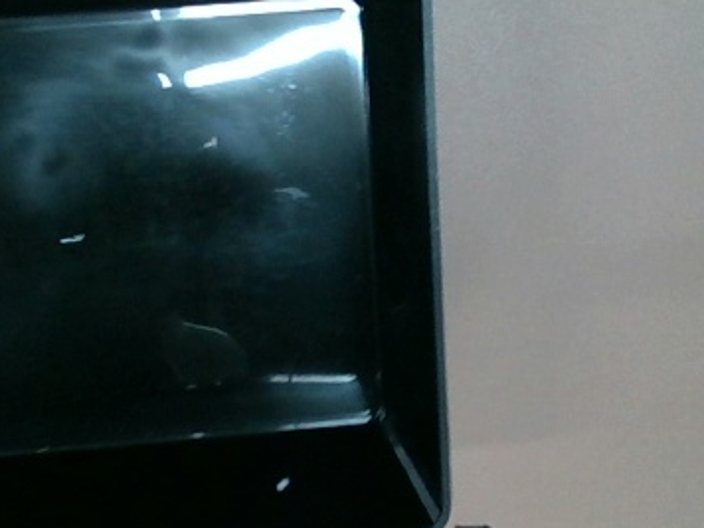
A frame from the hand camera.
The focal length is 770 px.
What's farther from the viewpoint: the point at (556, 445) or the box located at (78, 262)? The point at (556, 445), it's more distant.
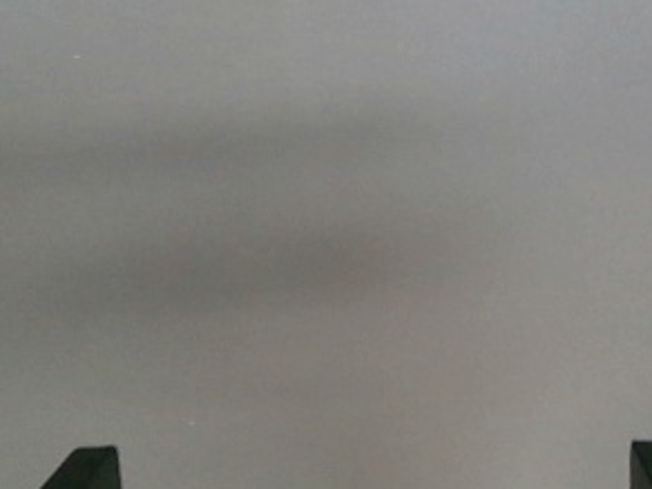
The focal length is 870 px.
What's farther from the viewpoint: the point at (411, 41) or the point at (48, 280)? The point at (48, 280), it's more distant.
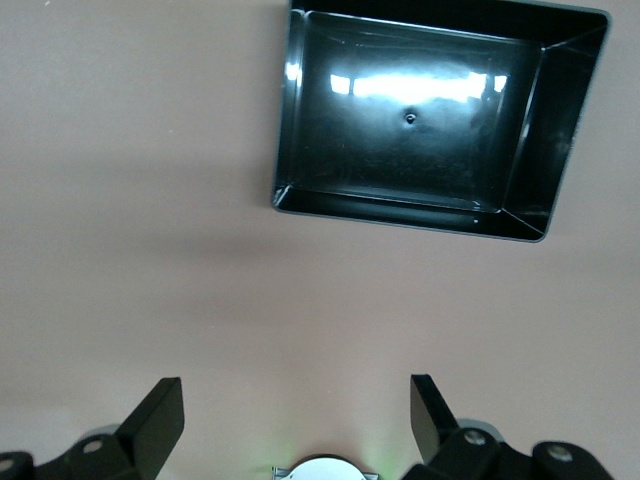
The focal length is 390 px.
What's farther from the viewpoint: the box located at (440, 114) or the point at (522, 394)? The point at (522, 394), it's more distant.
